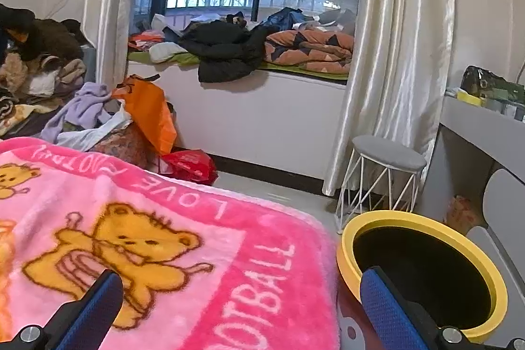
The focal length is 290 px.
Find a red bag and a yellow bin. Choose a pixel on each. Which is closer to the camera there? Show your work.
Red bag: at (194, 165), depth: about 157.7 cm
Yellow bin: at (433, 266), depth: about 40.8 cm
Depths: 40.8 < 157.7
Closer to the camera: yellow bin
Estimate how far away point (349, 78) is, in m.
1.143
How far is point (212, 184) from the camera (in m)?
1.658
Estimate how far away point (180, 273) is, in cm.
30.8
